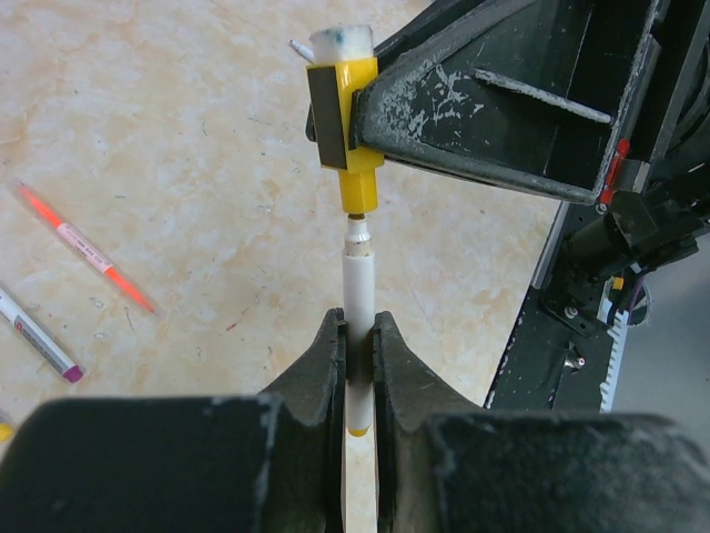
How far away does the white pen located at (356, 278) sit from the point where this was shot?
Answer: The white pen located at (356, 278) has a depth from the camera of 4.6 inches.
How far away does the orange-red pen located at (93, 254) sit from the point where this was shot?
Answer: The orange-red pen located at (93, 254) has a depth from the camera of 12.6 inches.
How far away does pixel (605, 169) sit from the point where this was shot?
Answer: Pixel (605, 169) has a depth from the camera of 4.9 inches.
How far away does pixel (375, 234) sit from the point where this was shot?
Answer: Pixel (375, 234) has a depth from the camera of 16.8 inches.
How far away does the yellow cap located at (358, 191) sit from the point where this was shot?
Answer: The yellow cap located at (358, 191) has a depth from the camera of 4.0 inches.
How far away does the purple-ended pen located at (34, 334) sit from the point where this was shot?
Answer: The purple-ended pen located at (34, 334) has a depth from the camera of 11.2 inches.
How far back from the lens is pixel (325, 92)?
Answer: The range from the camera to pixel (325, 92) is 3.6 inches.
